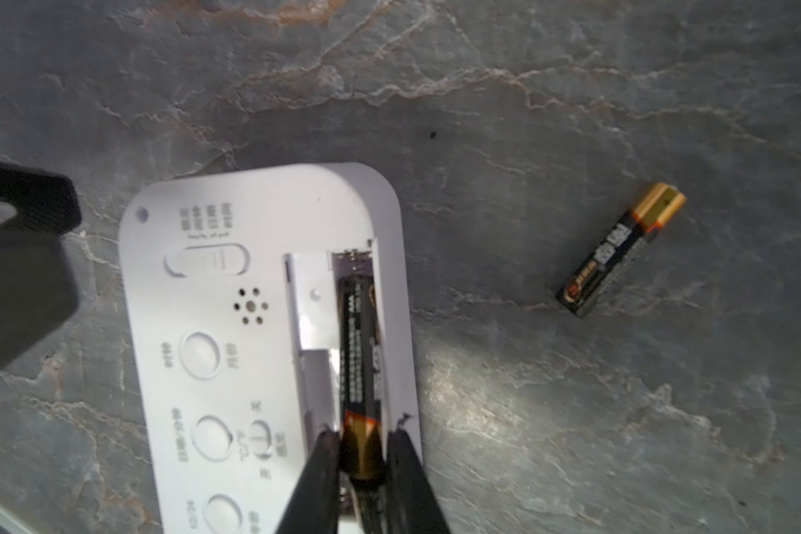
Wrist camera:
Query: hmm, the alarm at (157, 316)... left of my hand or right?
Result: left
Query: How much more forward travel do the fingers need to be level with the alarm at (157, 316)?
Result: about 2.6 centimetres
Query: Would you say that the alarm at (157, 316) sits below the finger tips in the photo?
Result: no
